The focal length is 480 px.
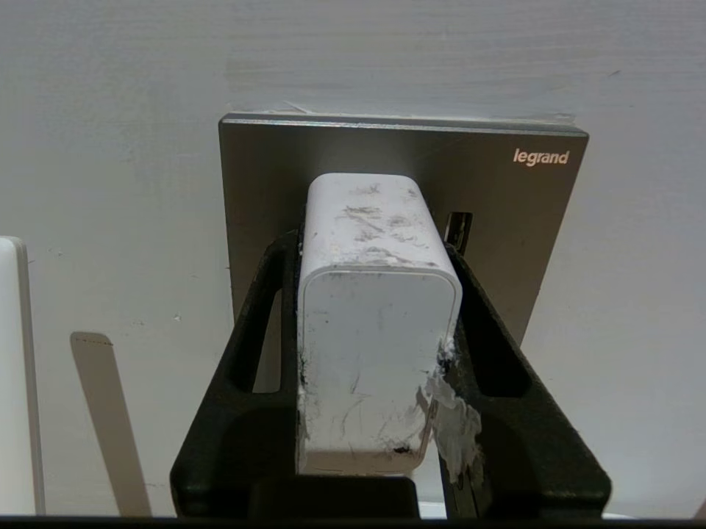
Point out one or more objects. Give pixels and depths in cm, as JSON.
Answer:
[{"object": "dark grey wall socket", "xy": [532, 213], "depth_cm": 13.0}, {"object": "scuffed white adapter", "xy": [373, 322], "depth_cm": 9.3}]

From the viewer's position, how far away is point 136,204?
13.3 cm

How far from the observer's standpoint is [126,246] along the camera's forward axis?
0.457 feet

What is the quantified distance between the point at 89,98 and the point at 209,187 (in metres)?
0.037

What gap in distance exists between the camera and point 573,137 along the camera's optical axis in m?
0.120

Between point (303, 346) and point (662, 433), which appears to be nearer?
point (303, 346)

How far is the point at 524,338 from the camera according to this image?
0.160 meters

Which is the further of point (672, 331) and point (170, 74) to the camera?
point (672, 331)

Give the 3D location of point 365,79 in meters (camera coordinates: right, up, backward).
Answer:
(0.003, 0.045, -0.119)

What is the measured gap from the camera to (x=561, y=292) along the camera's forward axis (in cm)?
15.1

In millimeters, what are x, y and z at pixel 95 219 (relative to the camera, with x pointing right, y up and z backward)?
(-75, 13, -134)

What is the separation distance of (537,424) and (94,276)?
0.131 m

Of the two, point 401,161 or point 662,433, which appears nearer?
point 401,161

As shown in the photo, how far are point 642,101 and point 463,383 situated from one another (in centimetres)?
8.9

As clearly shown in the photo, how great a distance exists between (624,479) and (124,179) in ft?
0.704

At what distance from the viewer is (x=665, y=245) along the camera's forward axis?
14.4 centimetres

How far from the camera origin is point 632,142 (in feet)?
0.424

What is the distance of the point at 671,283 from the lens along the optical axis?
0.151 metres
